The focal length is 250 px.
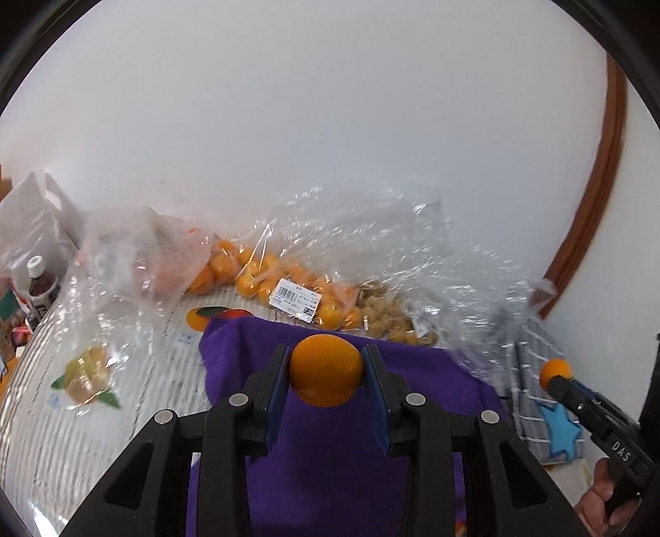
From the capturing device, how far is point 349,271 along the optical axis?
0.348 m

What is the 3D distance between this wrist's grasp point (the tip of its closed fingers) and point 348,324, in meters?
0.191

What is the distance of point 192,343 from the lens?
235 millimetres

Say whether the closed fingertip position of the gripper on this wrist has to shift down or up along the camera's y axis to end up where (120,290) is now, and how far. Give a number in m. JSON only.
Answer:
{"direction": "up", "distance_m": 0.031}

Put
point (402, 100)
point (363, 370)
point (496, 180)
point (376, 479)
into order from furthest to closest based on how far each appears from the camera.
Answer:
point (496, 180) → point (402, 100) → point (376, 479) → point (363, 370)

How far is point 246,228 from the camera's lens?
12.93 inches

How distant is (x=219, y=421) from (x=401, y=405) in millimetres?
58

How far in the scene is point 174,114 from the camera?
0.819 ft

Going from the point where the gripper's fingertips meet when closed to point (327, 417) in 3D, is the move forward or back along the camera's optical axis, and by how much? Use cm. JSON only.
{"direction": "forward", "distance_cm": 8.8}

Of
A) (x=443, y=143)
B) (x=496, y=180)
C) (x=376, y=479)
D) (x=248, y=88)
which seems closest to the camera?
(x=376, y=479)

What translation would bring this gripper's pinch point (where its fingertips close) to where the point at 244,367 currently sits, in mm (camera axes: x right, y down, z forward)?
(-73, 37, 82)

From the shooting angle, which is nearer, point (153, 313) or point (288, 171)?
point (153, 313)

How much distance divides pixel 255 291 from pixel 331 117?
254mm

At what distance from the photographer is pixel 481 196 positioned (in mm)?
374

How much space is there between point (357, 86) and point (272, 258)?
0.266 meters

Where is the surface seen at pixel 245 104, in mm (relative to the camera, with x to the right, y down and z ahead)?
(-108, -245, 264)

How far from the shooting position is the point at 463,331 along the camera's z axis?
1.046 ft

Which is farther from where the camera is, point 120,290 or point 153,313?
point 153,313

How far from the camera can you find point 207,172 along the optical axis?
1.022 ft

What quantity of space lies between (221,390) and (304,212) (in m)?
0.233

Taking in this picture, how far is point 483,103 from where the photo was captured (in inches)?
10.70

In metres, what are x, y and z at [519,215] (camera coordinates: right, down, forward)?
(0.402, -0.148, 0.401)

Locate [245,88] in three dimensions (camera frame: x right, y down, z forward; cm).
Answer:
(-10.7, -26.4, 24.9)

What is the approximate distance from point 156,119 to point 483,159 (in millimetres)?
522

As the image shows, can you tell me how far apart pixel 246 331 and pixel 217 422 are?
0.177m

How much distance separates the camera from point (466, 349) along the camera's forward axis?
11.93 inches

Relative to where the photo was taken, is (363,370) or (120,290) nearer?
(363,370)
